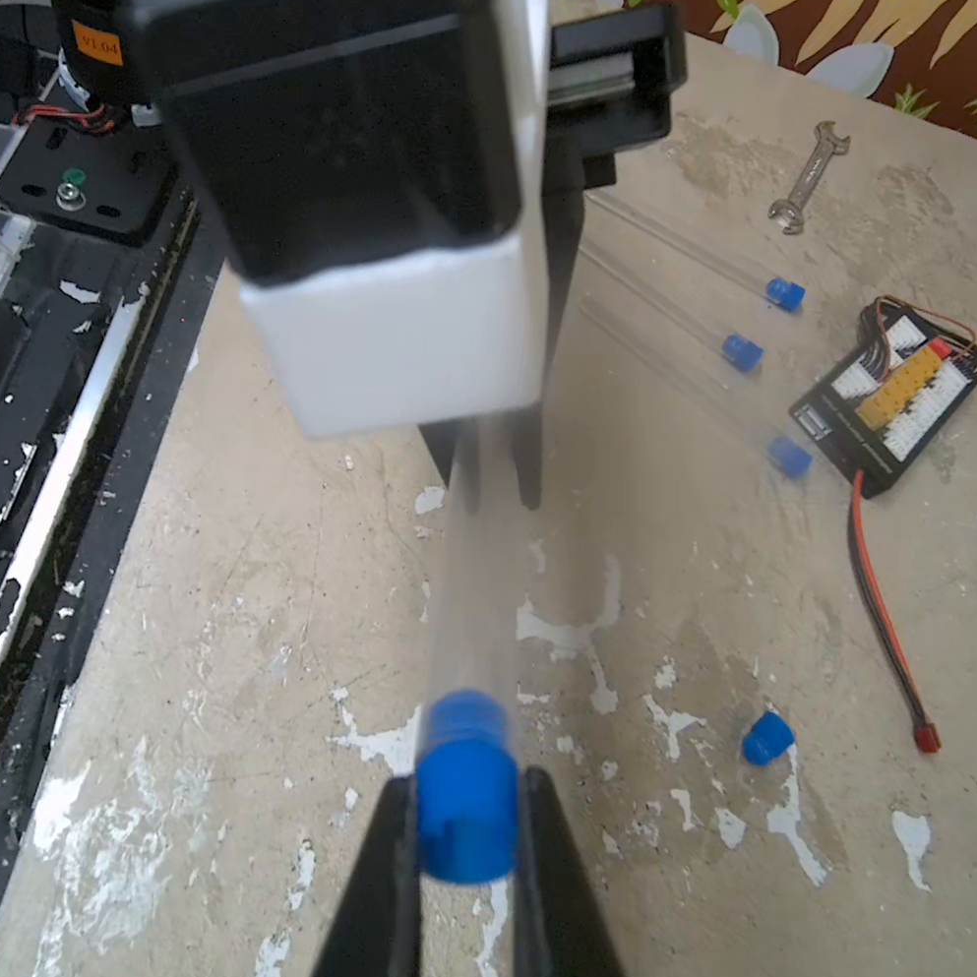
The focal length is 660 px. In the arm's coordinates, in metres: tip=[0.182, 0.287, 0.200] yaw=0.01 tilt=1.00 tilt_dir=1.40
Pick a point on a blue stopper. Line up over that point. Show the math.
Blue stopper: at (466, 819)
Where the gripper would land: (460, 816)
Gap right in the picture ≈ -0.002 m
Gap up in the picture ≈ -0.001 m
Picture right, in the arm's axes = (cos(yaw), sin(yaw)) = (cos(0.01), sin(0.01)) = (1.000, 0.010)
Picture up, in the arm's axes = (-sin(yaw), cos(yaw)) = (-0.010, 1.000)
Move = gap right · picture right + gap up · picture up = -0.002 · (1.000, 0.010) + (-0.001) · (-0.010, 1.000) = (-0.002, -0.001) m
Goal = tip + move = (0.182, 0.287) + (-0.002, -0.001) = (0.180, 0.286) m
Distance to move = √((-0.002)² + (-0.001)²) = 0.002 m
Lined up before the move (within 0.02 m)? 0.002 < 0.02, so yes
